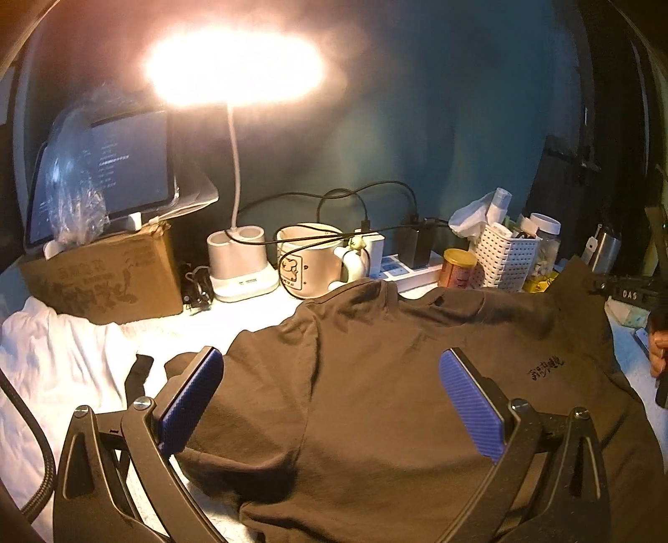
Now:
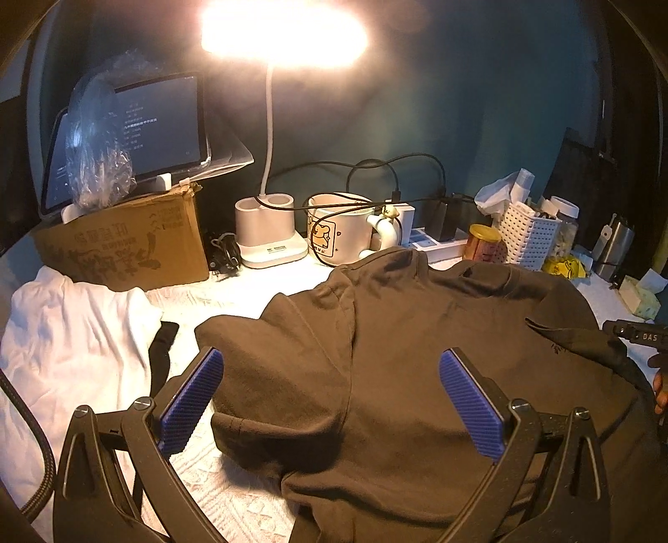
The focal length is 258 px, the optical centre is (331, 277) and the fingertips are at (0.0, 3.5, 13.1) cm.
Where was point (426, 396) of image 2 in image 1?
[385, 432]
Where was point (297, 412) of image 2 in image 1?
[252, 448]
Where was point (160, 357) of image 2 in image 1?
[136, 389]
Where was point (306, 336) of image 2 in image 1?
[266, 374]
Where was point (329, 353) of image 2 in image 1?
[287, 390]
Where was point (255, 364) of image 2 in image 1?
[216, 401]
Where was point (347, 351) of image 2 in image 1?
[306, 388]
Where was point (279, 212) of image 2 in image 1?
[248, 246]
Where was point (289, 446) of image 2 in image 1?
[245, 479]
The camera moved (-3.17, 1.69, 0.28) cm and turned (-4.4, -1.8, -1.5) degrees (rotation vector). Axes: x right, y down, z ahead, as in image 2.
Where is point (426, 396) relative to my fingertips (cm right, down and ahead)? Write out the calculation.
Same point in image 1: (385, 432)
Lens distortion: too large to triangulate
Estimated depth: about 18.7 cm
Right of the camera: about 7.9 cm
Down from the camera: about 9.8 cm
From the fingertips = (right, down, depth) - fingertips = (7.9, 9.8, 18.7) - (0.0, 3.5, 13.1) = (7.9, 6.3, 5.6) cm
Between the fingers? no
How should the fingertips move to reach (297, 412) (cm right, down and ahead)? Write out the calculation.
Same point in image 1: (252, 448)
Lens distortion: too large to triangulate
Estimated depth: about 16.1 cm
Right of the camera: about -2.4 cm
Down from the camera: about 9.4 cm
From the fingertips = (right, down, depth) - fingertips = (-2.4, 9.4, 16.1) - (0.0, 3.5, 13.1) = (-2.4, 5.9, 3.0) cm
Between the fingers? no
